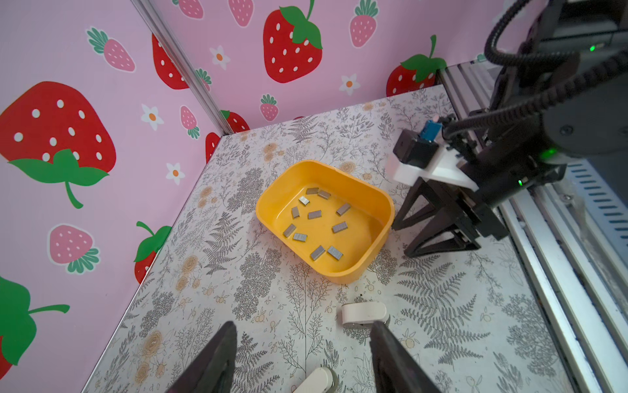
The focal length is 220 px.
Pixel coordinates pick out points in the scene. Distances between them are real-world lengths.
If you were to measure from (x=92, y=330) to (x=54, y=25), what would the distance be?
571 mm

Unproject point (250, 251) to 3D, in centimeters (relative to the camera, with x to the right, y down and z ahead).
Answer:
(-11.6, 8.9, 46.1)

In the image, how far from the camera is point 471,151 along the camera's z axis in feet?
0.813

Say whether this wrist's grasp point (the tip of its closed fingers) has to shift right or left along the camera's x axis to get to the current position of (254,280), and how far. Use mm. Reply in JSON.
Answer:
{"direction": "left", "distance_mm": 96}

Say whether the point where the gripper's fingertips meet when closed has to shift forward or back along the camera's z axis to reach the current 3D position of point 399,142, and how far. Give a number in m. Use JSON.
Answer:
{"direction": "forward", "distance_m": 0.138}

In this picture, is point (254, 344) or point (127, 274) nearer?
point (254, 344)

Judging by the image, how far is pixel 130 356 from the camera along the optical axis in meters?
0.411

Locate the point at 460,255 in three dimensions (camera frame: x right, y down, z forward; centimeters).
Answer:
(23.4, 7.0, 32.9)

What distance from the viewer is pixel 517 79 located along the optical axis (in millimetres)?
223

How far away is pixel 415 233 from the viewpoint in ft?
1.215

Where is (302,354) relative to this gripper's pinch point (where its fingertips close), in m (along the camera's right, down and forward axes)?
(-0.003, 0.153, 0.228)

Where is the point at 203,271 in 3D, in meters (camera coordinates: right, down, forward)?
(-0.217, 0.131, 0.471)

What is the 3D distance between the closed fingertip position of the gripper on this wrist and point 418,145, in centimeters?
19.6

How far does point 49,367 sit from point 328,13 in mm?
895

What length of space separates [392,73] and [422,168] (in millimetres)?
532

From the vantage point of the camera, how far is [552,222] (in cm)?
31.5

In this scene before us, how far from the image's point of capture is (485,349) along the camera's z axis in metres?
0.263

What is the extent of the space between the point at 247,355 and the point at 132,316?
29.9 centimetres

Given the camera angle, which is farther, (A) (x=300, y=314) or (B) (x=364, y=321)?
(A) (x=300, y=314)

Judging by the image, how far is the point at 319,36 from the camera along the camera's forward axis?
1.932 ft

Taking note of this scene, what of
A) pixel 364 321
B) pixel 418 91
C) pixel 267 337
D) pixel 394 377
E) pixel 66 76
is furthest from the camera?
pixel 418 91

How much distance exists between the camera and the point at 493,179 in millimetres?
234

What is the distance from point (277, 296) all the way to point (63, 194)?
453 millimetres

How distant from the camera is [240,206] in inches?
21.83

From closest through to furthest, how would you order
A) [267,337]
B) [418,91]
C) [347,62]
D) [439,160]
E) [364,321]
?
[439,160] → [364,321] → [267,337] → [418,91] → [347,62]

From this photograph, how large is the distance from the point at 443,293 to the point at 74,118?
0.736m

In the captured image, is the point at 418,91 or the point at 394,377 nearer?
the point at 394,377
